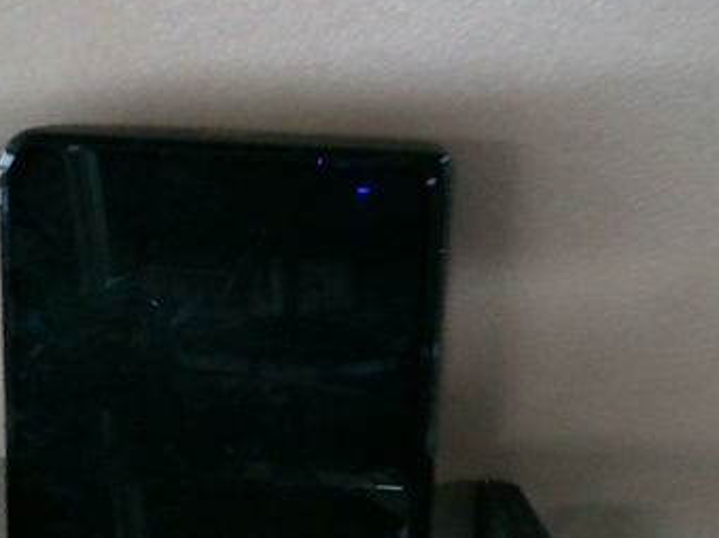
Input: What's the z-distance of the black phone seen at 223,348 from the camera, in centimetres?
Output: 12.5 cm.
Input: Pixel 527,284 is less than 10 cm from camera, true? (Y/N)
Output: N
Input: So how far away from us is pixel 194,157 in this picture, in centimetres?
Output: It's 11.6 cm away.
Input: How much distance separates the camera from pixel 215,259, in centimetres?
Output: The camera is 12.1 cm from pixel 215,259.
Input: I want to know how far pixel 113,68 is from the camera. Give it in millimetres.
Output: Its depth is about 128 mm.
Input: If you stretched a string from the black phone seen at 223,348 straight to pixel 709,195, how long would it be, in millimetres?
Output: The distance is about 79 mm.
